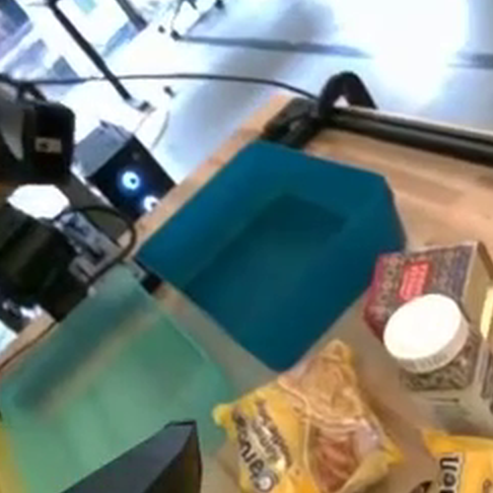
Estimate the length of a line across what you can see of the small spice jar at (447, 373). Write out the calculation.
Physical size ≈ 5.0 cm
Edge pixels: (411, 393), (490, 350)
Apparent size = √((490 - 411)² + (393 - 350)²) = 90 px
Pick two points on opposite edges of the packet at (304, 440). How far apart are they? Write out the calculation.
Physical size ≈ 10.2 cm
Edge pixels: (240, 471), (369, 409)
Apparent size = √((369 - 240)² + (471 - 409)²) = 143 px
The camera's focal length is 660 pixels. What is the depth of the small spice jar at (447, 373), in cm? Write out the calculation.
Depth = focal length × physical size / apparent size = 660 × 5.0 / 90 = 36.7 cm
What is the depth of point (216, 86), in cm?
352.7
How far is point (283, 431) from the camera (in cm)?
45.7
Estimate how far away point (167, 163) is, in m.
3.21
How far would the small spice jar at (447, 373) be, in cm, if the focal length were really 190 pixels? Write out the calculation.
Depth = focal length × physical size / apparent size = 190 × 5.0 / 90 = 10.6 cm
